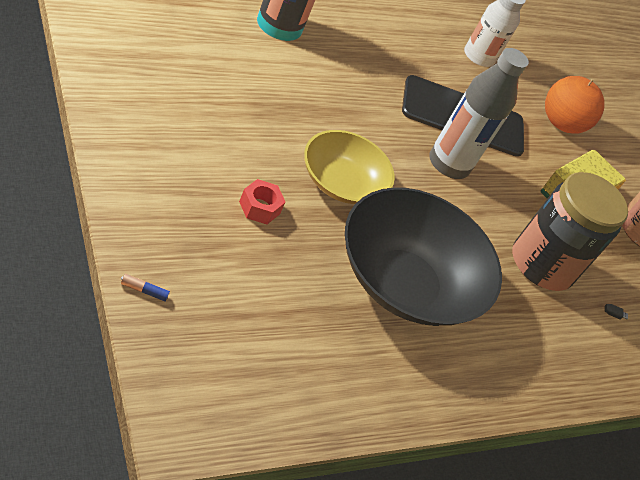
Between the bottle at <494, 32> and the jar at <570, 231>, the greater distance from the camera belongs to the bottle.
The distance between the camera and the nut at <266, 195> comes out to 39.0 in.
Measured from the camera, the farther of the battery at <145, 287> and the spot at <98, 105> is the spot at <98, 105>.
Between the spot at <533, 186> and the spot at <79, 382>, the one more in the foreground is the spot at <533, 186>.
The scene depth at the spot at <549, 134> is 48.5 in.
